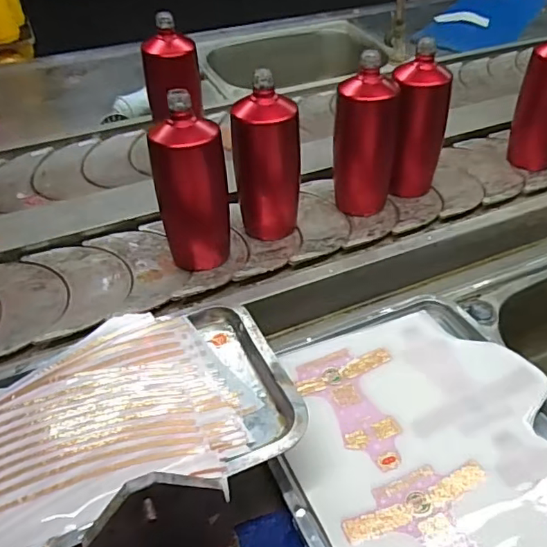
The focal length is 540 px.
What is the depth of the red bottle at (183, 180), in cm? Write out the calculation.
Opposite edges: (174, 88), (203, 271)
Real size ≈ 21.6 cm
Size in pixels = √((203 − 174)² + (271 − 88)²) = 185 px
Distance = focal length × real size / size in pixels = 540 × 21.6 / 185 = 63.0 cm
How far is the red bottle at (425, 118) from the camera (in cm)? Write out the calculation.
Opposite edges: (423, 37), (420, 197)
Real size ≈ 22.0 cm
Size in pixels = √((423 − 420)² + (197 − 37)²) = 160 px
Distance = focal length × real size / size in pixels = 540 × 22.0 / 160 = 74.2 cm
